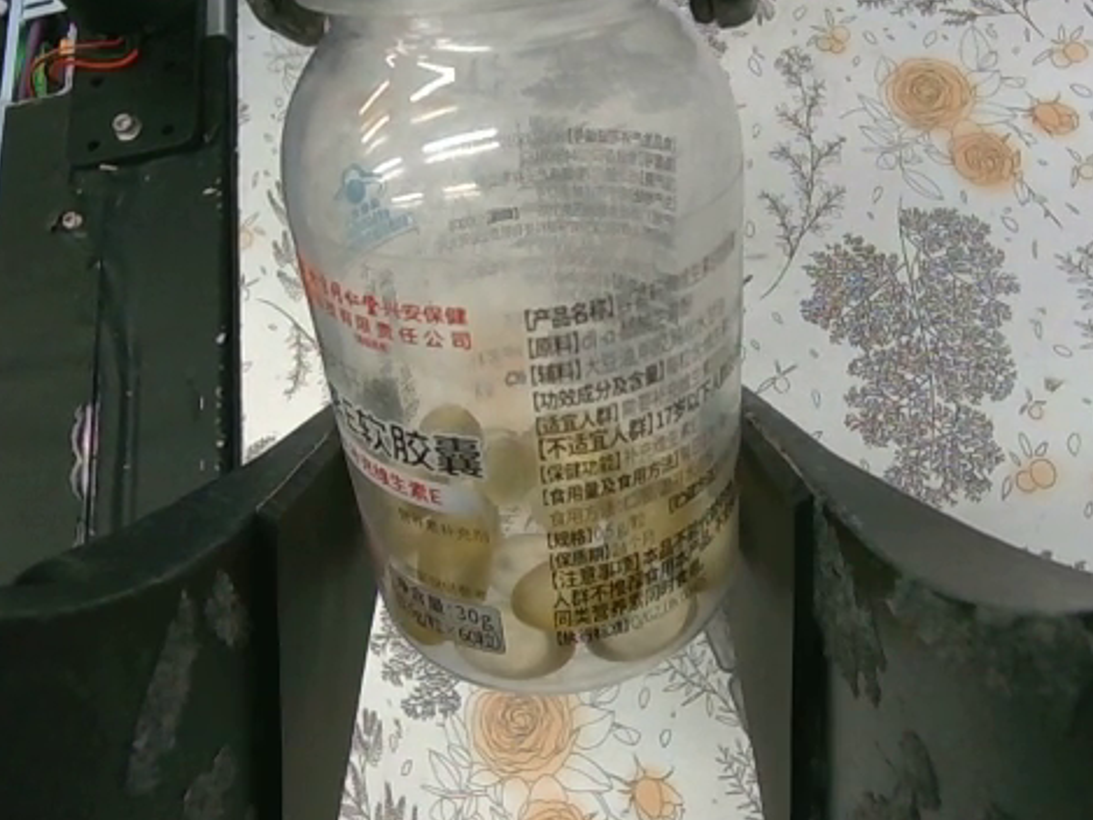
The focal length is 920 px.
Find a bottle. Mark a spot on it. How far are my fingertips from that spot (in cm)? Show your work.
Where the fingertips would meet: pixel (545, 411), depth ≈ 14.9 cm
Bottle: pixel (513, 166), depth ≈ 8.2 cm
Ahead = object depth - fingertip depth = 8.2 - 14.9 = -6.7 cm
Right of the fingertips ≈ -0.2 cm
Down from the fingertips ≈ -3.1 cm
Straight-line distance = √(ahead² + right² + down²) = √((-6.7)² + (-0.2)² + (-3.1)²) = 7.4 cm
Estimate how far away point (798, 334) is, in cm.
38.9
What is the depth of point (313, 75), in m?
0.09
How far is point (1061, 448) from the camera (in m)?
0.36
